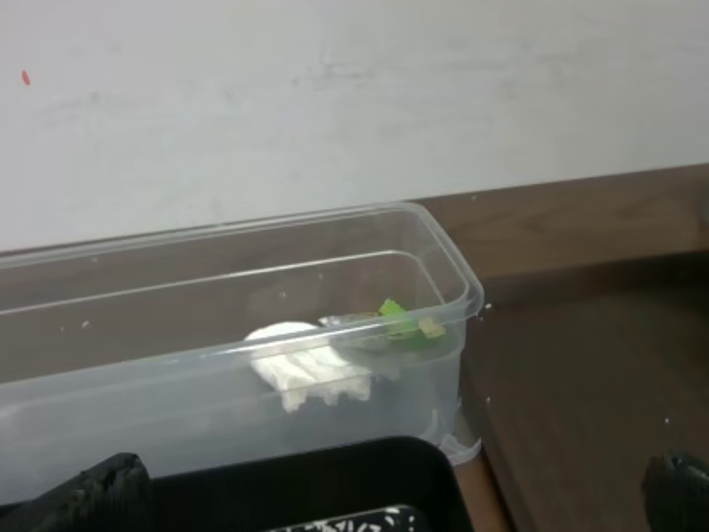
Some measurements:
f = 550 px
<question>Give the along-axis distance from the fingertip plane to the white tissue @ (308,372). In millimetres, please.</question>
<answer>approx. 144 millimetres</answer>
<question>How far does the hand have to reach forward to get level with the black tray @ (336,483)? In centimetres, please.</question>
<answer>approx. 12.8 centimetres</answer>
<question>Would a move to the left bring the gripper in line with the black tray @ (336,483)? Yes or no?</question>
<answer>yes</answer>
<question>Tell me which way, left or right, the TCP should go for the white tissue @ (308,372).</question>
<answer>left</answer>
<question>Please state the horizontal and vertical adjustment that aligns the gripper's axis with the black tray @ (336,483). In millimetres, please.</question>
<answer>28 millimetres to the left, 132 millimetres down</answer>
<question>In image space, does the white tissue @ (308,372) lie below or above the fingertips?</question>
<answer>above</answer>
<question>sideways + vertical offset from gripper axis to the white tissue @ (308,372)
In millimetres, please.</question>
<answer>41 millimetres to the left, 77 millimetres down</answer>
